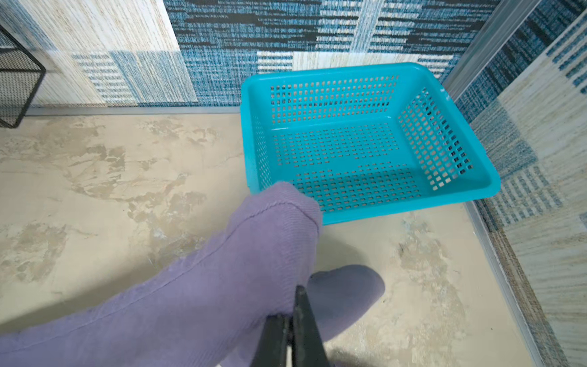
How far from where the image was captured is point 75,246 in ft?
1.140

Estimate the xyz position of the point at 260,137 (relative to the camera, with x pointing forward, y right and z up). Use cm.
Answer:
(39.5, -5.8, 7.7)

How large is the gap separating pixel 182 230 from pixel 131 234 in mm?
81

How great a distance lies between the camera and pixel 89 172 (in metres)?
0.404

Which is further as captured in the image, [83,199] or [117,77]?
[117,77]

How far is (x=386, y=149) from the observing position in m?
0.464

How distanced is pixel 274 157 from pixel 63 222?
0.363 metres

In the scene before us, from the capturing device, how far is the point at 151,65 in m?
0.430

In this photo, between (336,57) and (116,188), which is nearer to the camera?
(116,188)

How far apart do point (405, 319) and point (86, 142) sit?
63.2 cm

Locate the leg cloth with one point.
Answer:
[214,289]

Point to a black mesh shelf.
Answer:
(0, 80)

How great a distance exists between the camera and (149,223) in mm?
371

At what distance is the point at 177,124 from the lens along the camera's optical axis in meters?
0.463

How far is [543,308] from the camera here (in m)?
0.368

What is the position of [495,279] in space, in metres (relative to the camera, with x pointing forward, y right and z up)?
(0.371, 0.322, -0.142)

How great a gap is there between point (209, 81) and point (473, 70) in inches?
21.18

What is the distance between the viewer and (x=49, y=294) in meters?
0.319

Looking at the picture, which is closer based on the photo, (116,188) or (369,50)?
(116,188)

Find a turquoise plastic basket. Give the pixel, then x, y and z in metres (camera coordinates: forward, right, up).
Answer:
(247, 133), at (0.332, -0.068, 0.071)
